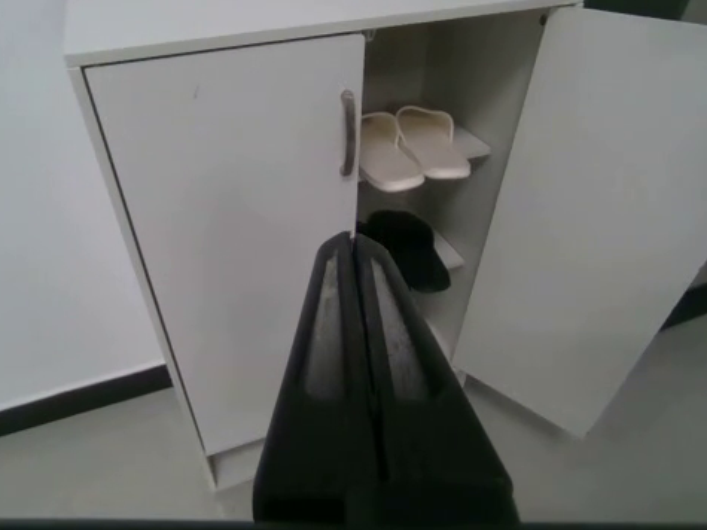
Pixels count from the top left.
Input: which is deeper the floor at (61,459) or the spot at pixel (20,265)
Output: the floor at (61,459)
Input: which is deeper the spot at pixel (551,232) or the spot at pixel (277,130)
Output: the spot at pixel (551,232)
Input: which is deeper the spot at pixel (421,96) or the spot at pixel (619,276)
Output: the spot at pixel (421,96)
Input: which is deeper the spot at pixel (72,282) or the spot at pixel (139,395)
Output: the spot at pixel (139,395)
